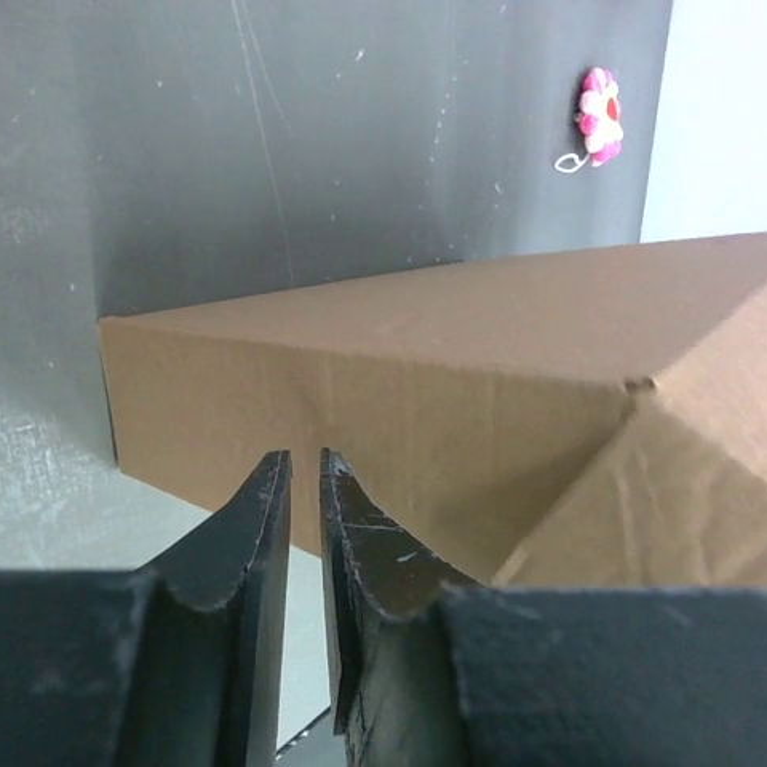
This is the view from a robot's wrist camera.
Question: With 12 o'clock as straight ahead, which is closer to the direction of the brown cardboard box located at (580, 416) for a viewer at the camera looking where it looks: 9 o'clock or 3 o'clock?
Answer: 3 o'clock.

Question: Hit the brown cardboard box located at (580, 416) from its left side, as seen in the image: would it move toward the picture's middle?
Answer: No.

